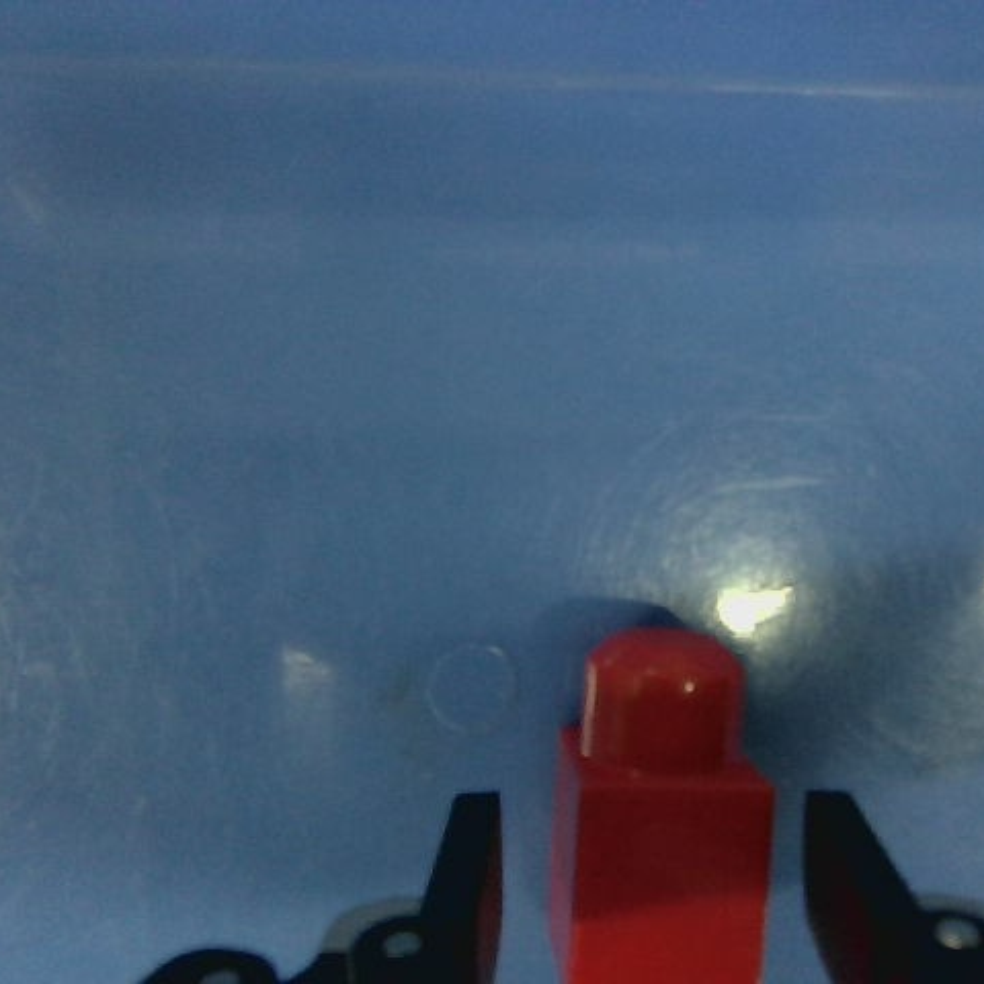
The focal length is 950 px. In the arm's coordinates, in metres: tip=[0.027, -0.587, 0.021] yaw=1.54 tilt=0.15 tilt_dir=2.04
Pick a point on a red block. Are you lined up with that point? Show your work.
Red block: pixel (663, 821)
Going straight down, the gripper lands at: (663, 836)
Gap right in the picture ≈ -0.003 m
Gap up in the picture ≈ 0.009 m
Picture right, in the arm's axes = (cos(yaw), sin(yaw)) = (cos(1.54), sin(1.54)) = (0.031, 1.000)
Picture up, in the arm's axes = (-sin(yaw), cos(yaw)) = (-1.000, 0.031)
Move = gap right × picture right + gap up × picture up = -0.003 × (0.031, 1.000) + 0.009 × (-1.000, 0.031) = (-0.009, -0.003) m
Goal = tip + move = (0.027, -0.587) + (-0.009, -0.003) = (0.018, -0.590) m
Distance to move = √((-0.009)² + (-0.003)²) = 0.009 m
Lined up (within 0.02 m)? 0.009 < 0.02, so yes
